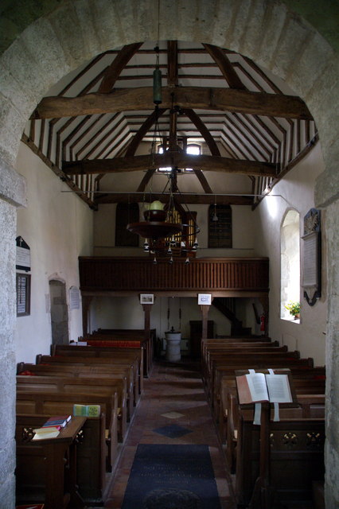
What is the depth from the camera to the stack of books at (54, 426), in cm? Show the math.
Edges: (35, 440), (70, 415)
Real span parallel to the image plane ≈ 39.2 cm
Apparent span = sqrt((70 - 35)^2 + (440 - 415)^2) = 43 px
Focal length ≈ 400 px
Depth = focal length * real span / apparent span = 400 * 39.2 / 43 = 364.7 cm
